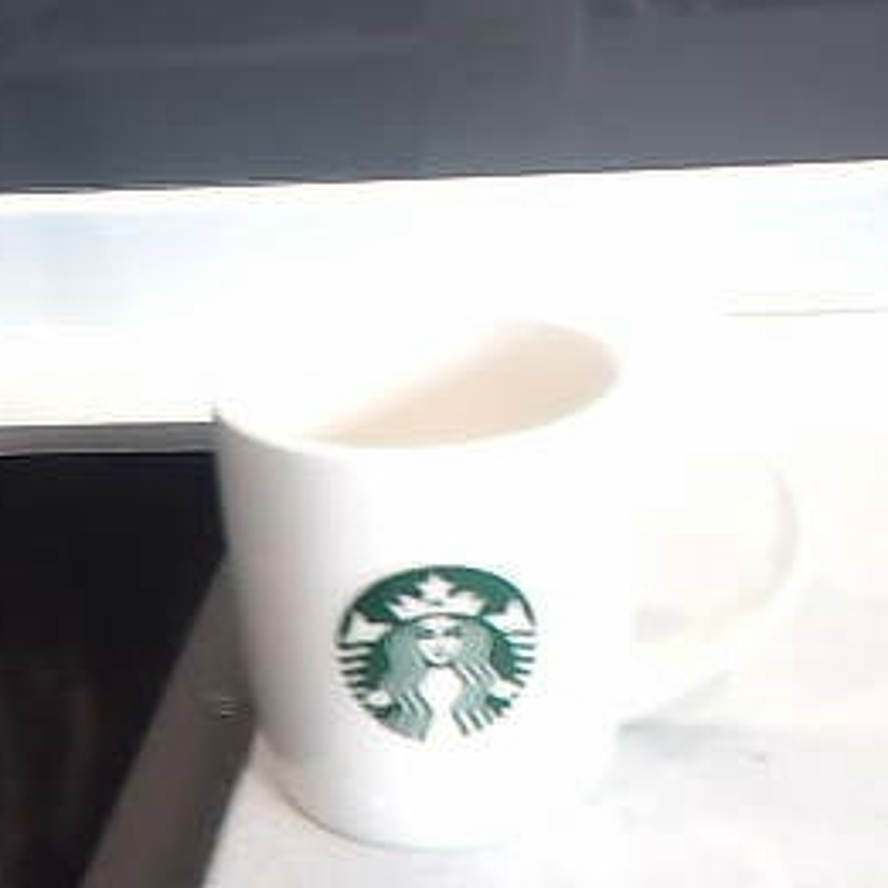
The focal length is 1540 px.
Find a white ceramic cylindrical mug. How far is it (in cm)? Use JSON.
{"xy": [437, 501], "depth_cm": 27.9}
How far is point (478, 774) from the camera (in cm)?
30.8
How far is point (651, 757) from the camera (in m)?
0.341
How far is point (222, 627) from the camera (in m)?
0.397
